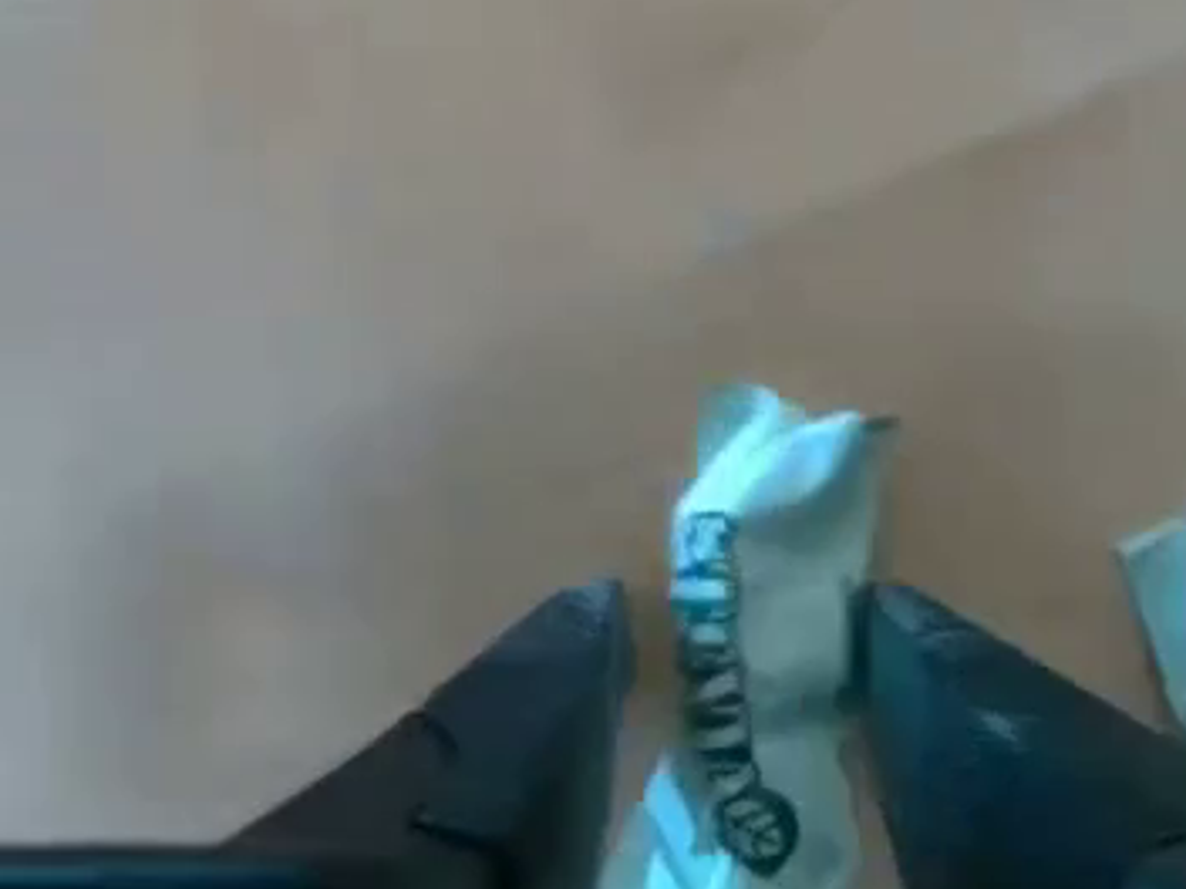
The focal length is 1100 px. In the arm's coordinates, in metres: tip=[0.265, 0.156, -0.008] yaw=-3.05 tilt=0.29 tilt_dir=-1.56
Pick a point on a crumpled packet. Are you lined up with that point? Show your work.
Crumpled packet: pixel (746, 671)
Spot straight below the gripper: (752, 638)
Gap right in the picture ≈ -0.001 m
Gap up in the picture ≈ -0.001 m
Picture right, in the arm's axes = (cos(yaw), sin(yaw)) = (cos(-3.05), sin(-3.05)) = (-0.996, -0.091)
Picture up, in the arm's axes = (-sin(yaw), cos(yaw)) = (0.091, -0.996)
Move = gap right × picture right + gap up × picture up = -0.001 × (-0.996, -0.091) + (-0.001) × (0.091, -0.996) = (0.001, 0.001) m
Goal = tip + move = (0.265, 0.156) + (0.001, 0.001) = (0.266, 0.157) m
Length of the move = √(0.001² + 0.001²) = 0.001 m
Lined up (within 0.02 m)? 0.001 < 0.02, so yes
